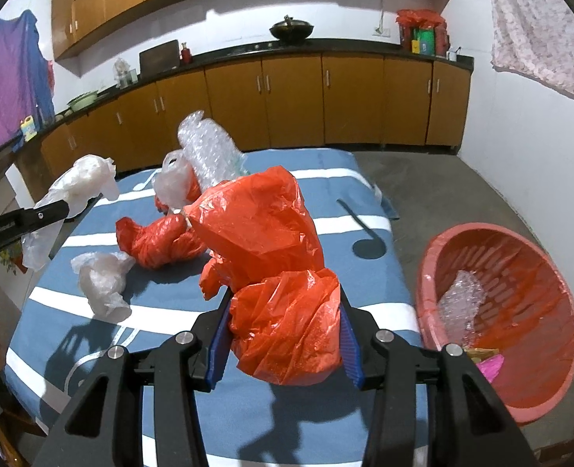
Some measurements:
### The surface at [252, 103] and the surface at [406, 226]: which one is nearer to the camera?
surface at [406, 226]

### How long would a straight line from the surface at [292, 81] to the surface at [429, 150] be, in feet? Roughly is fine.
4

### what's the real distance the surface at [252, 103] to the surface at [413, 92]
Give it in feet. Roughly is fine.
4

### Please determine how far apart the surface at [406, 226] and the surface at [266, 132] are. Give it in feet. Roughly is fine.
4

